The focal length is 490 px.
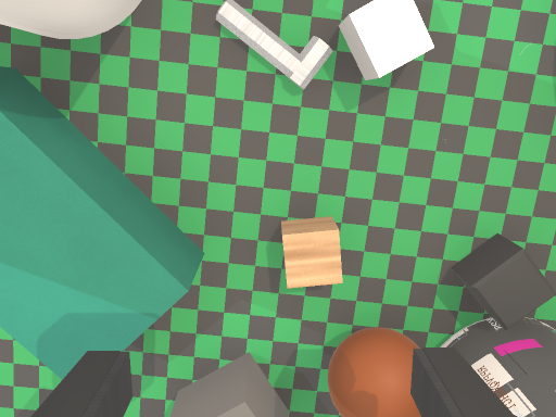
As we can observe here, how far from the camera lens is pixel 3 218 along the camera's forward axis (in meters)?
0.16

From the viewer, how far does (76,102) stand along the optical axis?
0.20 metres

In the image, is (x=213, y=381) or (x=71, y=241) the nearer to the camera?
(x=71, y=241)

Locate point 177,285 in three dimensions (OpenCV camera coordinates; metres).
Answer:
(-0.035, 0.027, 0.170)

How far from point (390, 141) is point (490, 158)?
4.3 centimetres

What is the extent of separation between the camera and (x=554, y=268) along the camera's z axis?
0.708ft

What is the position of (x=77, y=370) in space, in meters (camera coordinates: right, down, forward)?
(-0.047, 0.038, 0.114)

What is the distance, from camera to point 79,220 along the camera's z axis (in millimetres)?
164

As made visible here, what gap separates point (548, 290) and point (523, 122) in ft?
0.23

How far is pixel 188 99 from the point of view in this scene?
0.20 m

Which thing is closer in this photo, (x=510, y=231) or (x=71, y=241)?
(x=71, y=241)

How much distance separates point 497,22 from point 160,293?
0.17 m

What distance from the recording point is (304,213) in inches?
8.21

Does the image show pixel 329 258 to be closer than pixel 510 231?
Yes

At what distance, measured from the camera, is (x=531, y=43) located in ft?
0.64

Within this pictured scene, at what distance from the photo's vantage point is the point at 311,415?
23.0 centimetres

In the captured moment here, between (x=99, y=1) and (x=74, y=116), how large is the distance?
0.180ft

